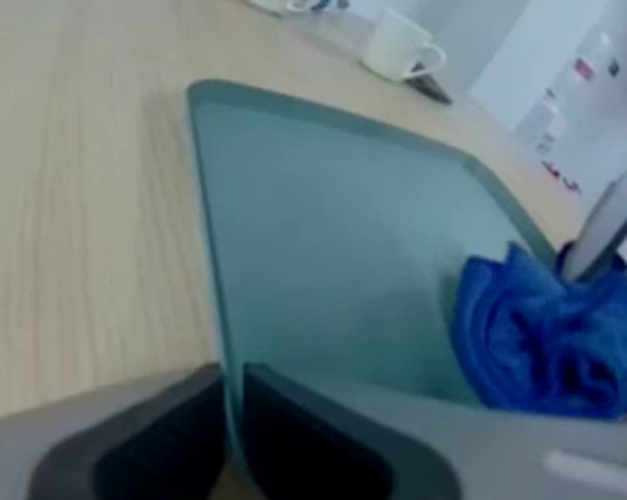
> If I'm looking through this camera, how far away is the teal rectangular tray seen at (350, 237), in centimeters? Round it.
19 cm
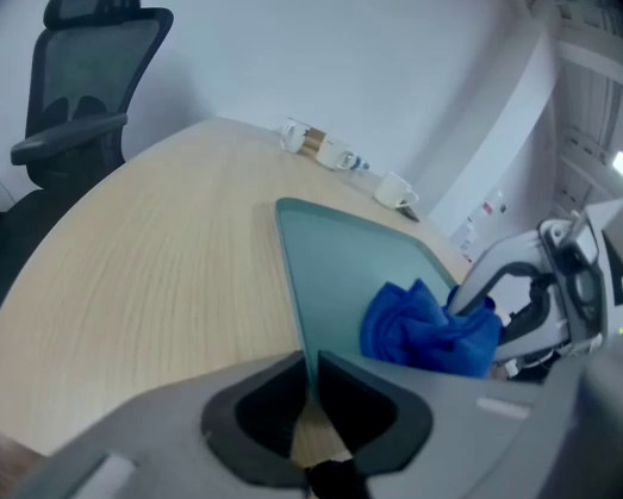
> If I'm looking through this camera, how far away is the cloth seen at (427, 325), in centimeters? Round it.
10 cm
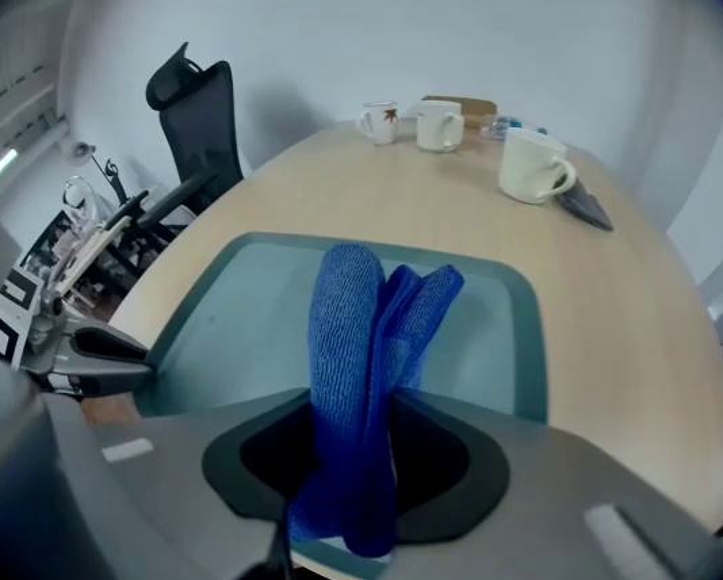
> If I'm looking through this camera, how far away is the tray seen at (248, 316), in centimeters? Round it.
18 cm
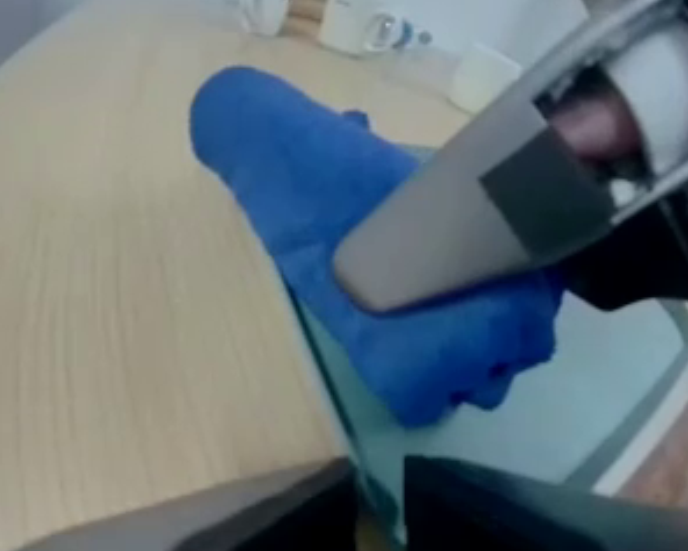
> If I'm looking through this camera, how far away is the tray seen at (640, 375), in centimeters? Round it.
18 cm
